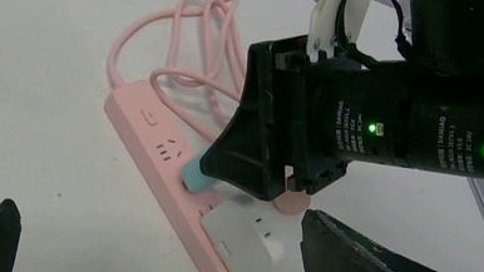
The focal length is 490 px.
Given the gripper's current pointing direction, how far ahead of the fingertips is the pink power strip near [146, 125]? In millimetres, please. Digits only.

221

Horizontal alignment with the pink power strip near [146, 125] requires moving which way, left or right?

left

